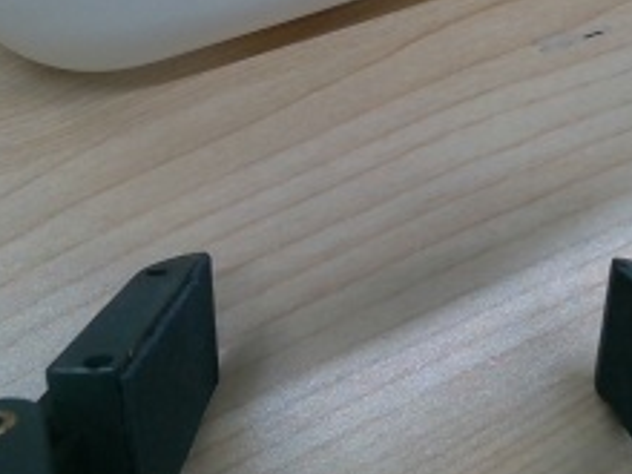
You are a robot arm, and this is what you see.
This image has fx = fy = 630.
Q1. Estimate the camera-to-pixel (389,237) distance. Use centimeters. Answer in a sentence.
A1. In camera coordinates, pixel (389,237) has a depth of 12 cm.

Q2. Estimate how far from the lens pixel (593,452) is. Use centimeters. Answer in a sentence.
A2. The distance between the lens and pixel (593,452) is 10 cm.

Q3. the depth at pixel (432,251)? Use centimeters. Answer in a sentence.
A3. Pixel (432,251) sits 12 cm from the camera.

